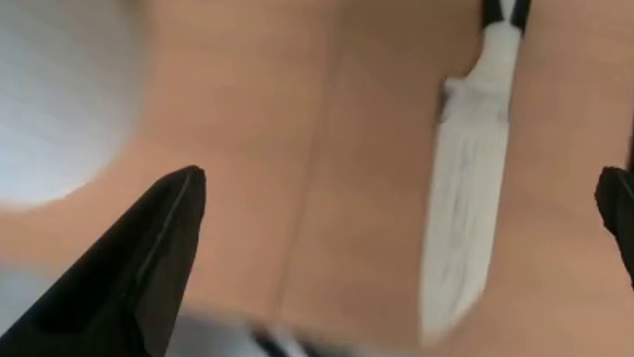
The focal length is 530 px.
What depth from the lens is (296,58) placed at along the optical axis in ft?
1.135

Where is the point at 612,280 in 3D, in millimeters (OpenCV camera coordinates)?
(177, 61, 293)

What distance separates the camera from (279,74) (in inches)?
13.61

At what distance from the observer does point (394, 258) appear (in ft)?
1.023

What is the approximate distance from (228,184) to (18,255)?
141 millimetres

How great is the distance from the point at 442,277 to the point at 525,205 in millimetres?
70

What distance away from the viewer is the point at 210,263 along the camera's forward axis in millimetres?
328

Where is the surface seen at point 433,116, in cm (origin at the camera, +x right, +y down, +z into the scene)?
(7.4, -3.9, 32.6)

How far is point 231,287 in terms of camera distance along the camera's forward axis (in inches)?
12.72

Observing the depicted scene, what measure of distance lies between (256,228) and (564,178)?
0.193 metres

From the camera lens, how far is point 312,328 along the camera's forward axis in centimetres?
31.2

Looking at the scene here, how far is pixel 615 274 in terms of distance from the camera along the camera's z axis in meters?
0.293

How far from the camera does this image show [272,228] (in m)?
0.327

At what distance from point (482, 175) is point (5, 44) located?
0.258m

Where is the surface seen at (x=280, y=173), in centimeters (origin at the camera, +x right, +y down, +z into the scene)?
(-2.2, -0.3, 33.2)

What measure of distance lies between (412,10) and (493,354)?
0.224 metres

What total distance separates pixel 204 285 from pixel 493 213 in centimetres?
18.2

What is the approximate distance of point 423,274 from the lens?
30.0 centimetres
